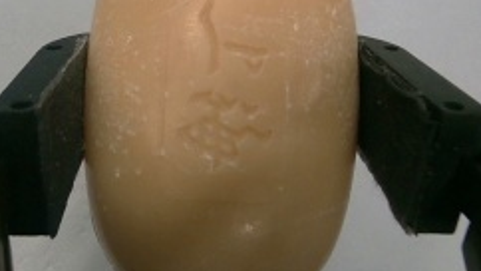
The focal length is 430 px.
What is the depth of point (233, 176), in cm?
7.6
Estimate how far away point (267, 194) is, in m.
0.077
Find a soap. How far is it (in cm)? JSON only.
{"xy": [221, 72], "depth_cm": 7.6}
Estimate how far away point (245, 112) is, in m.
0.076
